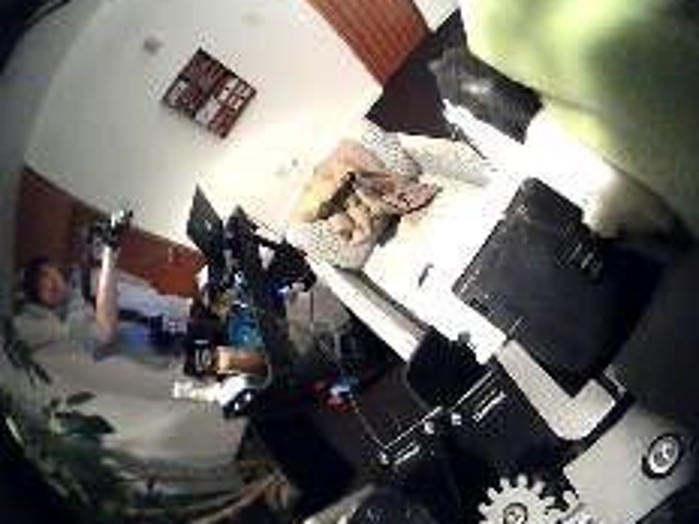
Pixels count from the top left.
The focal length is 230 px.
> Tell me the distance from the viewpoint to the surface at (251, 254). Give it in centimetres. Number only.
104.9
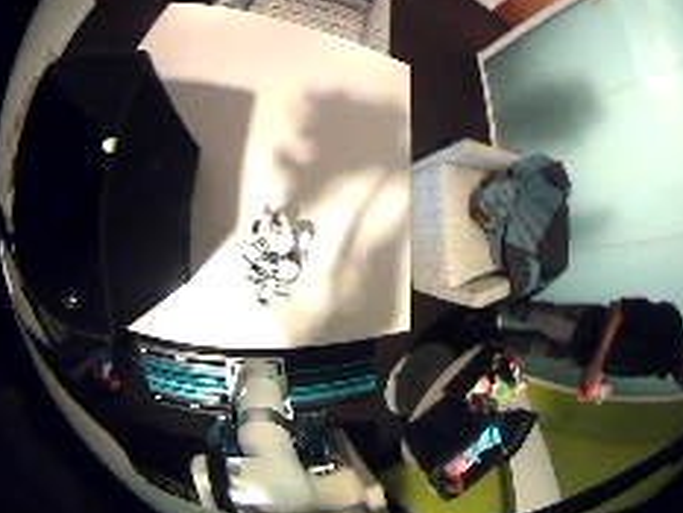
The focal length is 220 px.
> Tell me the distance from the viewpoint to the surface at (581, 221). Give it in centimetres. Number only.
105.9
